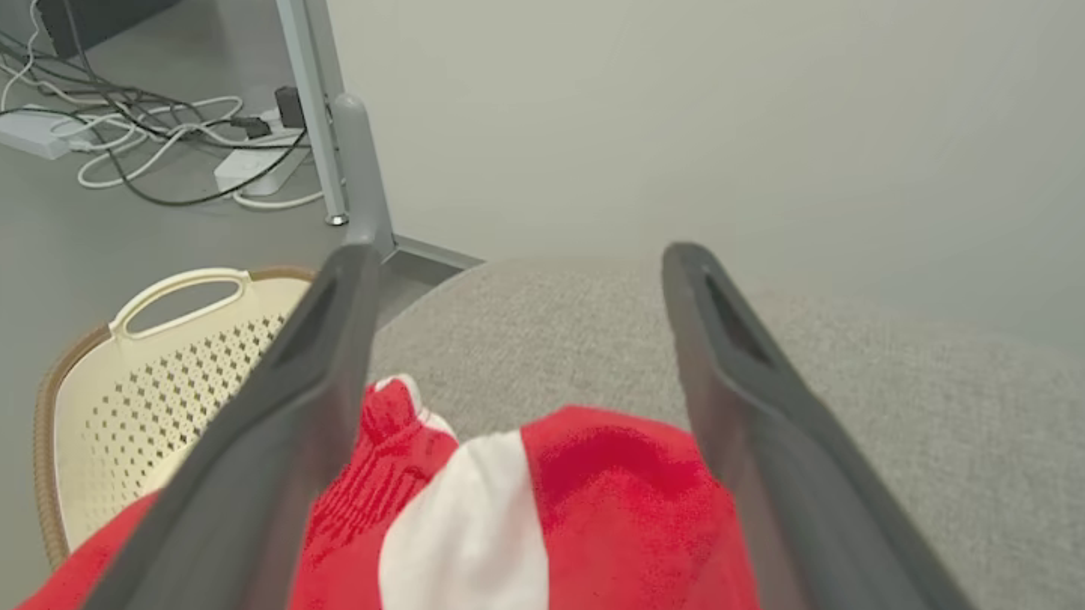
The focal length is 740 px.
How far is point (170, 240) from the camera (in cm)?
98.2
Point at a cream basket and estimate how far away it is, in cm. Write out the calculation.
Position in the image: (139, 387)
Endpoints: (39, 516), (228, 270)
Span in the image = √((228 − 39)² + (516 − 270)²) = 310 px
True span ≈ 24.6 cm
Distance = focal length × true span / span in the image = 740 × 24.6 / 310 = 58.7 cm
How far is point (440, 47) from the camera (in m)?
0.659
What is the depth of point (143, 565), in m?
0.061
